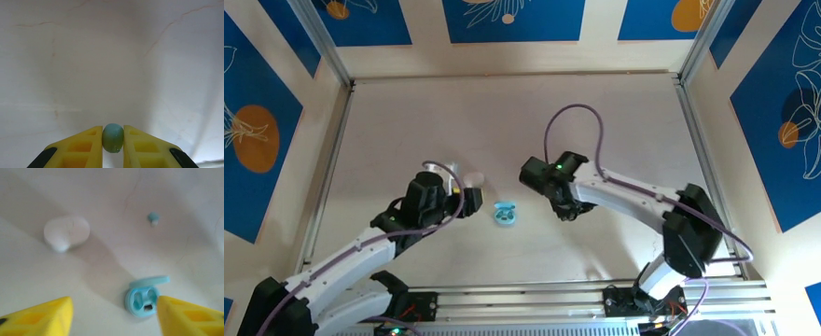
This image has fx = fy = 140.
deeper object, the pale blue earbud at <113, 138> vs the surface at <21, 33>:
The surface at <21, 33>
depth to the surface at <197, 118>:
28 centimeters
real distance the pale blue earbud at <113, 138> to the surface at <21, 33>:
14 centimeters
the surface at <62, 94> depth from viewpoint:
18 centimeters
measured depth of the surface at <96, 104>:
20 centimeters
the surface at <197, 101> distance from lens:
27 centimeters
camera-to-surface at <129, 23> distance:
18 centimeters
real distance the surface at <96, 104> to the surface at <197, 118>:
22 centimeters
